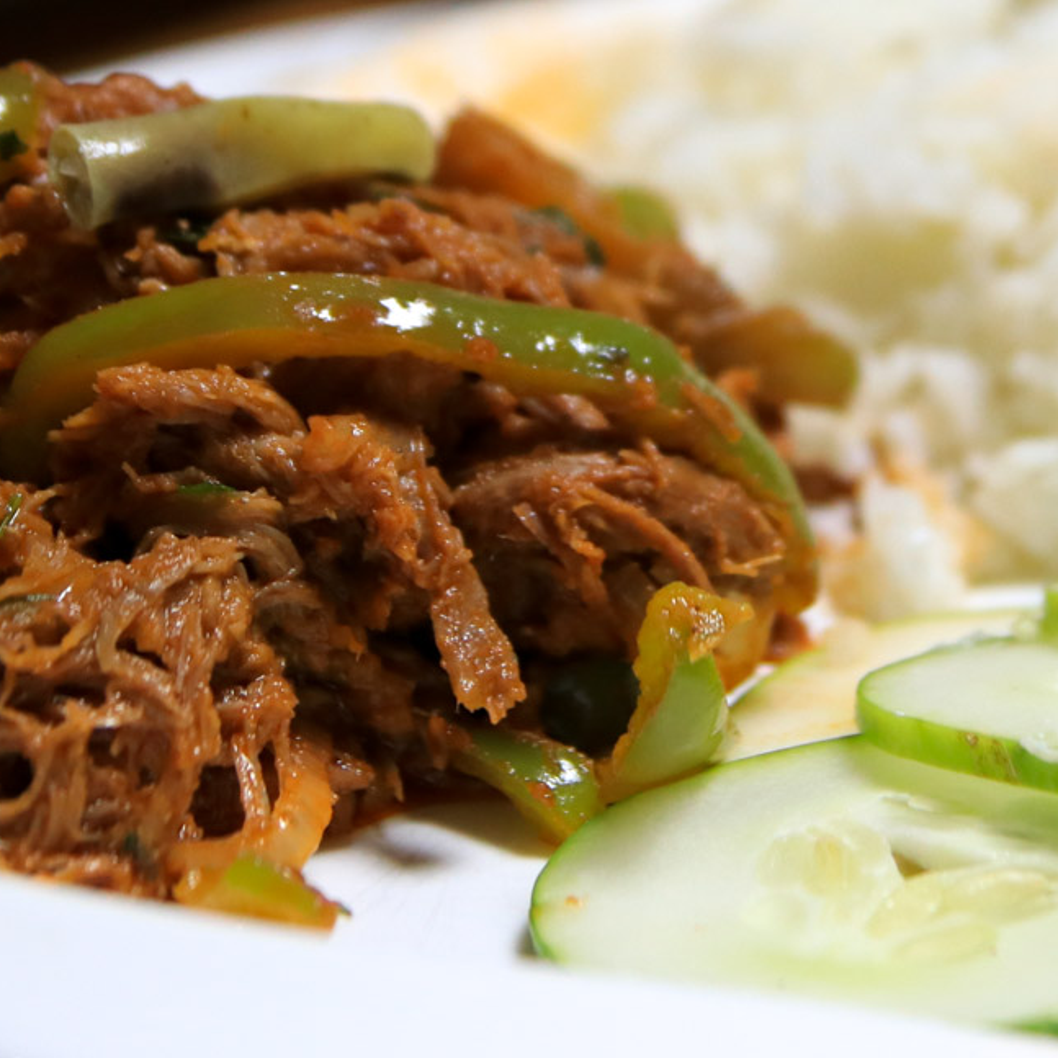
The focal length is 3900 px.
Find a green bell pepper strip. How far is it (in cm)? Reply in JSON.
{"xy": [407, 332], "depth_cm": 30.7}
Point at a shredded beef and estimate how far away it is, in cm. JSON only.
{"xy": [144, 543], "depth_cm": 30.2}
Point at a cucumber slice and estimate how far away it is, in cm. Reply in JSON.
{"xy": [905, 892], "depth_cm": 28.7}
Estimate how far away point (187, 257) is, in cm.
31.2
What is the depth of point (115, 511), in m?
0.305
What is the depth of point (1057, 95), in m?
0.379
